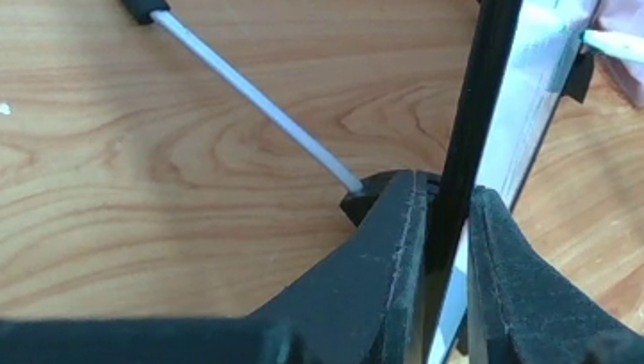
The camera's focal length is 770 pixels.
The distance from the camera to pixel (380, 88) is 11.6 in.
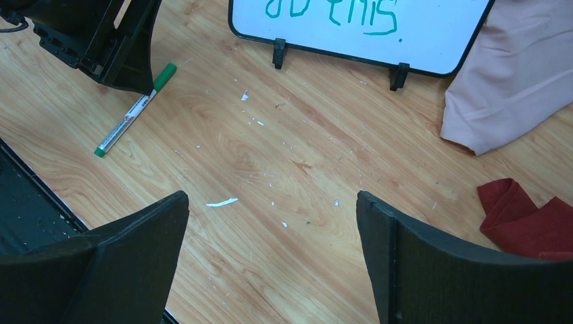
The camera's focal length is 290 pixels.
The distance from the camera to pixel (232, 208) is 12.4 in.
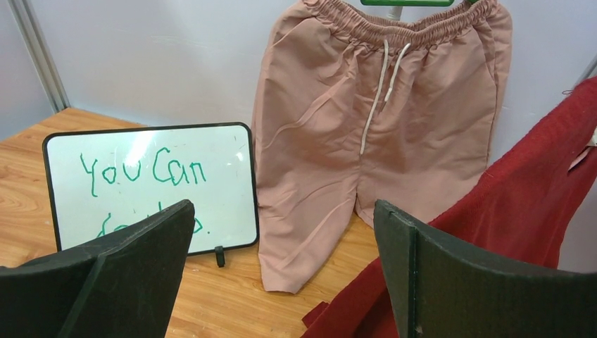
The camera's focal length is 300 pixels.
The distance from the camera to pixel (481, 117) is 22.4 in.
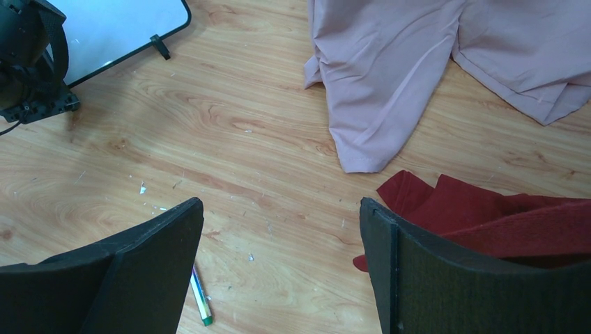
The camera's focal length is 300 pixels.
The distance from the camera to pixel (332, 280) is 13.2 in.
